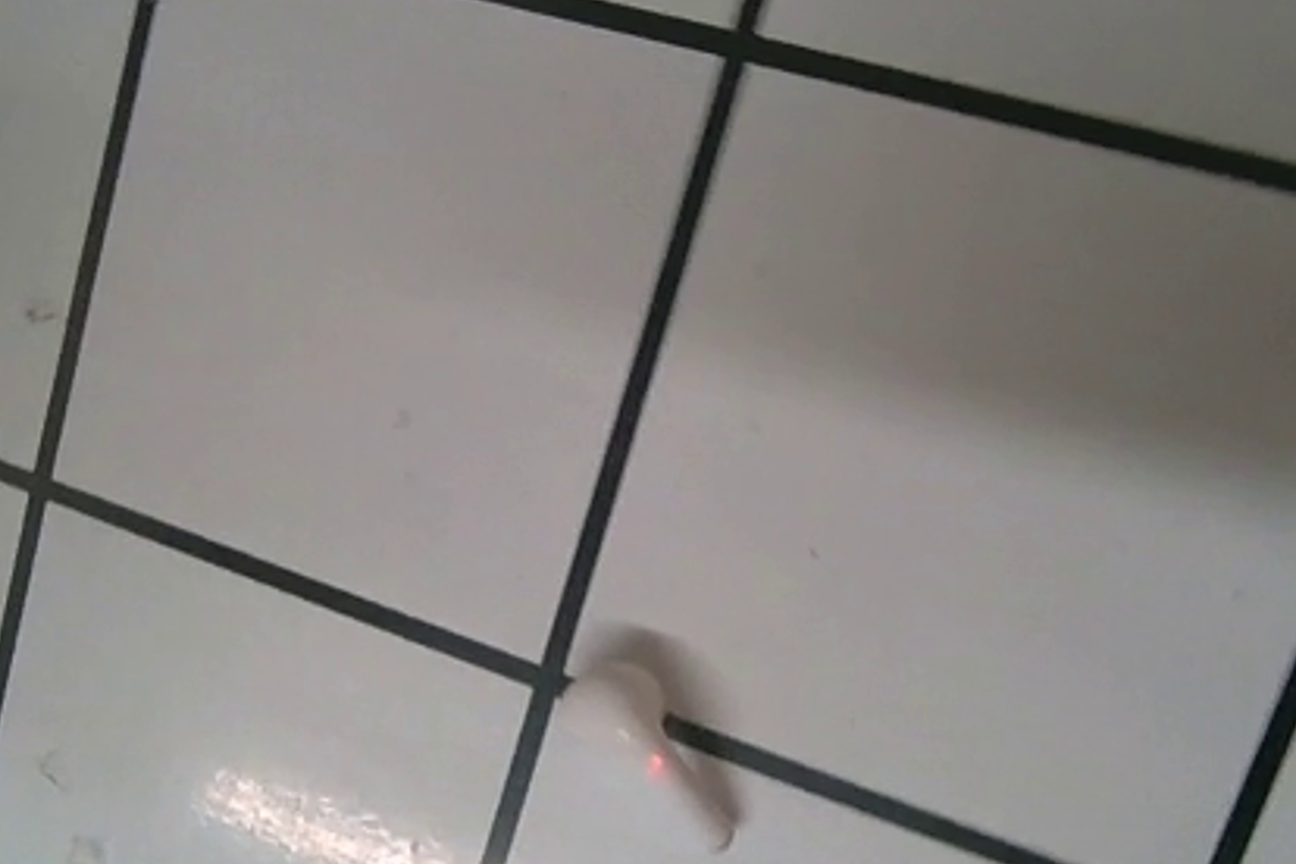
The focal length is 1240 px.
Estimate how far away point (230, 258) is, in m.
0.206
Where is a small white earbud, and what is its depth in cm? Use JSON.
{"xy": [655, 743], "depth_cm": 19.1}
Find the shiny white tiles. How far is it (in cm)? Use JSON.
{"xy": [339, 317], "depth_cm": 20.2}
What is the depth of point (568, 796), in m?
0.198
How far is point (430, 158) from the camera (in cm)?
19.4
